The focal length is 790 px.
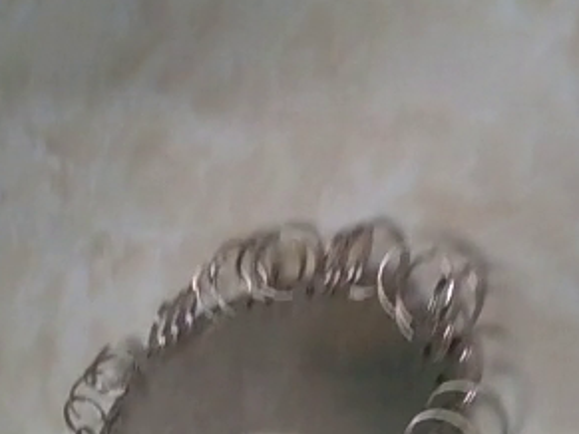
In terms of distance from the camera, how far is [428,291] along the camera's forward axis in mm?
225

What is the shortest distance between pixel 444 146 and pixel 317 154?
2.20 inches

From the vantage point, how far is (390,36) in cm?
27.2

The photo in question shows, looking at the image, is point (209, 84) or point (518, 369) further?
point (209, 84)

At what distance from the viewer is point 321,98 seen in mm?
289

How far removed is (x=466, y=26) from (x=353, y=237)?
0.248ft

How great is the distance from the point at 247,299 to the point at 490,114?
0.355ft

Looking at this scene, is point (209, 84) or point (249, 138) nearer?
point (249, 138)

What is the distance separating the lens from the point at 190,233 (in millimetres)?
322

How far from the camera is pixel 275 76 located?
1.031 ft

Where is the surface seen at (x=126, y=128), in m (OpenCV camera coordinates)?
(-0.076, -0.041, 0.387)

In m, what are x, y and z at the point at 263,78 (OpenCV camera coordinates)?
(-0.009, -0.054, 0.319)

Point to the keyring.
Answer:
(279, 427)

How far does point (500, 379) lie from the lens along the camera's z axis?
0.199 metres

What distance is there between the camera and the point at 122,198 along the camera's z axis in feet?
1.210

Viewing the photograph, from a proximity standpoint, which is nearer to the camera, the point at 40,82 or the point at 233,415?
the point at 233,415

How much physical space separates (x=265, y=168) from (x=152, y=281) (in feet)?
0.236

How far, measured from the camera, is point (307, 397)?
0.805 feet
